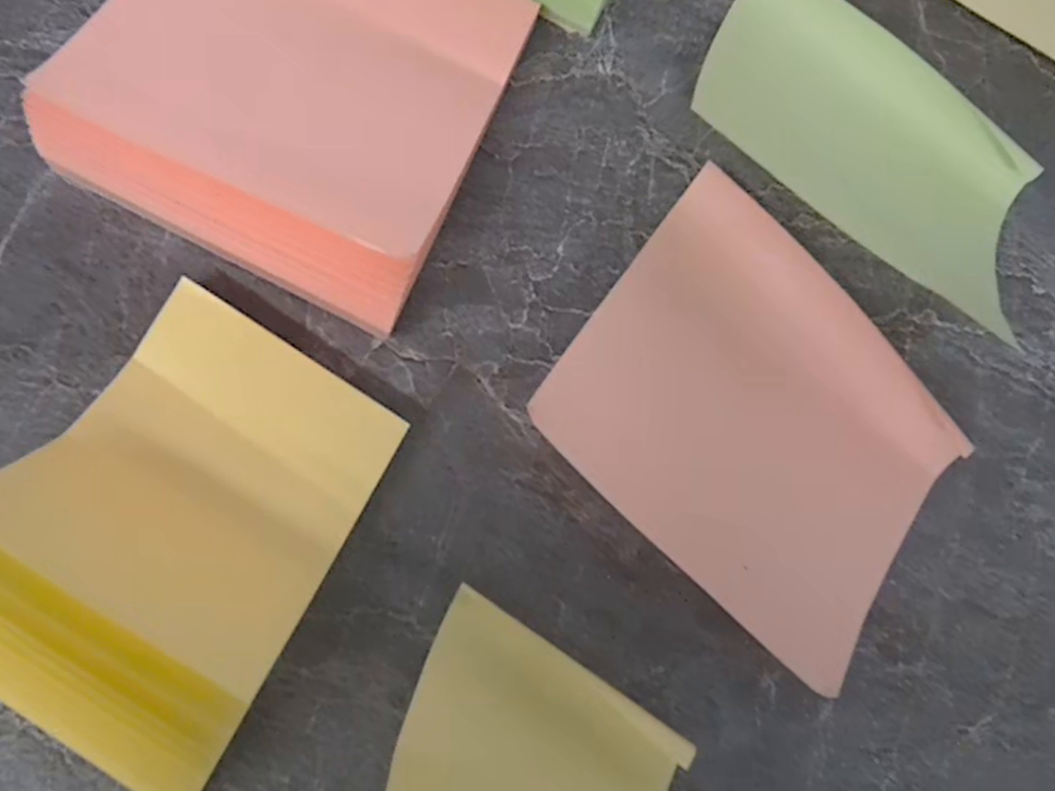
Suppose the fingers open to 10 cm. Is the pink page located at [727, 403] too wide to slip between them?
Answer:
no
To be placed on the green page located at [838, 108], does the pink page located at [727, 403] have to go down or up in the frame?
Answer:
up
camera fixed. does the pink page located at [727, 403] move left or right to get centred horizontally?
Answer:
left
